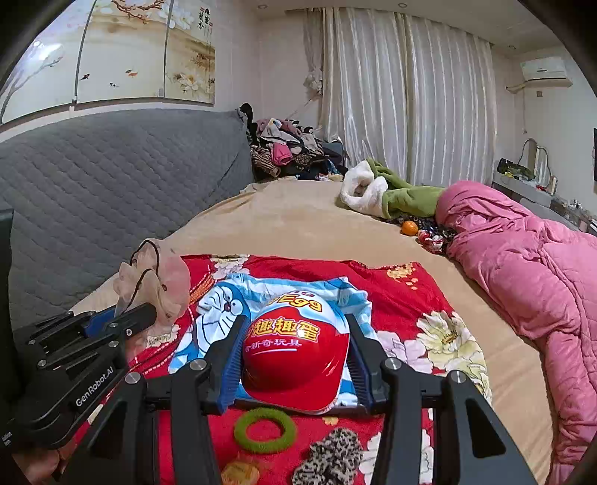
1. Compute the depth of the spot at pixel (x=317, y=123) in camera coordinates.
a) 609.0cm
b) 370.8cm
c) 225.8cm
c
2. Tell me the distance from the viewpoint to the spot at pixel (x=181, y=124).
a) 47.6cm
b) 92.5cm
b
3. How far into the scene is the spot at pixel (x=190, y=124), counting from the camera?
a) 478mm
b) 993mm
b
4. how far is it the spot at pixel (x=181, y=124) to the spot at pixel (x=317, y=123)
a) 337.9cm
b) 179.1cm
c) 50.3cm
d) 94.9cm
b
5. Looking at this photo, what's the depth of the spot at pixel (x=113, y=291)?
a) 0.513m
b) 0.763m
a
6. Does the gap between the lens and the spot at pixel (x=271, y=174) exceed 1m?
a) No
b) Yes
b
